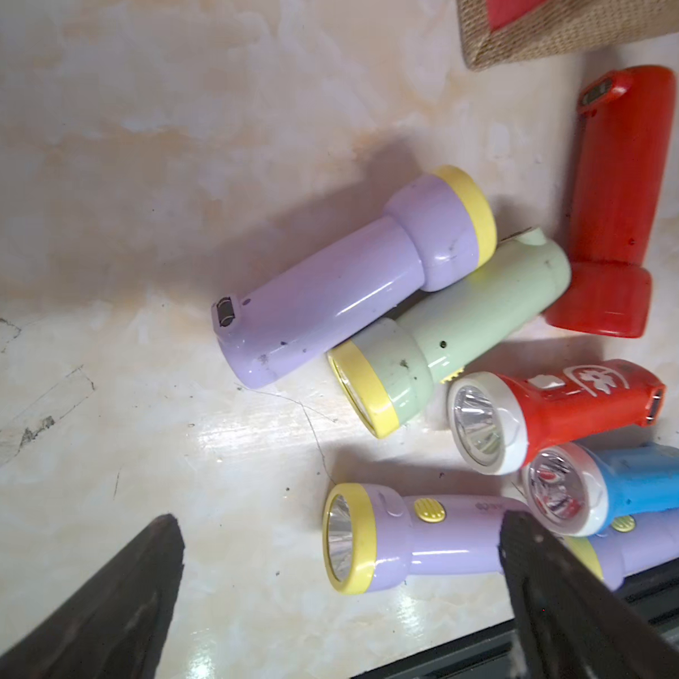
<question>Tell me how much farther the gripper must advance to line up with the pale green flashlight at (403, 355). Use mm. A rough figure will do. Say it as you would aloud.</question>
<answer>Seventy-three millimetres</answer>
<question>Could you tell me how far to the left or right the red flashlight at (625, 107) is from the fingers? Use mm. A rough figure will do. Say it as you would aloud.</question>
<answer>One hundred thirty-six millimetres to the right</answer>
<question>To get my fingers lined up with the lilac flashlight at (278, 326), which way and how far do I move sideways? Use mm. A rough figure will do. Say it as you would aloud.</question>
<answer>Twenty-three millimetres to the left</answer>
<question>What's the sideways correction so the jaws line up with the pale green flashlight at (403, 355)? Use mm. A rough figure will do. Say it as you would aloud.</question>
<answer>Twenty-seven millimetres to the right</answer>
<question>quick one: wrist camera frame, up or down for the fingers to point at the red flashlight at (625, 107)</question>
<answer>Up</answer>
